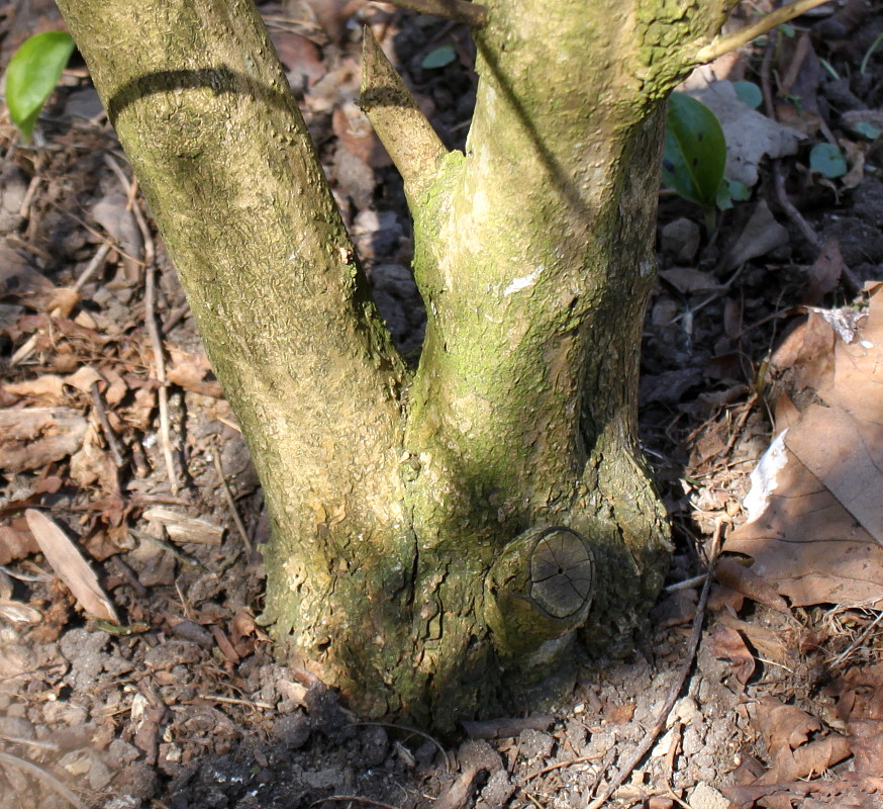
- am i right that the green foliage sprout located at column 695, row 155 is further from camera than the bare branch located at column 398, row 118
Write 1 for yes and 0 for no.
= 1
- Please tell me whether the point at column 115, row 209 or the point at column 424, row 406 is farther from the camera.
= point at column 115, row 209
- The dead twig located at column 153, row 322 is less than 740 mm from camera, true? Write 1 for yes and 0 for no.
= 1
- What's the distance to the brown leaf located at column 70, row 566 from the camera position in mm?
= 420
